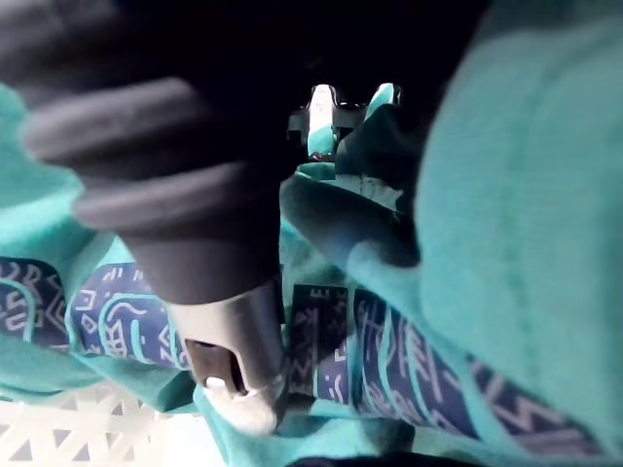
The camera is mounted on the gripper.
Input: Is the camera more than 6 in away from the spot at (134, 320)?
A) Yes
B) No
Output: B
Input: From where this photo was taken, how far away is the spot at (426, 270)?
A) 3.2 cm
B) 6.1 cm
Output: B
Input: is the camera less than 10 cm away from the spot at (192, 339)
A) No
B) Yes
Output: B
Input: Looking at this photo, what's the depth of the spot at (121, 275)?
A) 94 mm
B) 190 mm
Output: A
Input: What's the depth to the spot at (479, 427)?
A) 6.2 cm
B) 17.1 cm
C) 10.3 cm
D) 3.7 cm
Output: A
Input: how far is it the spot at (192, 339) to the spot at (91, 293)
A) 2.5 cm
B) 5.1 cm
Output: B
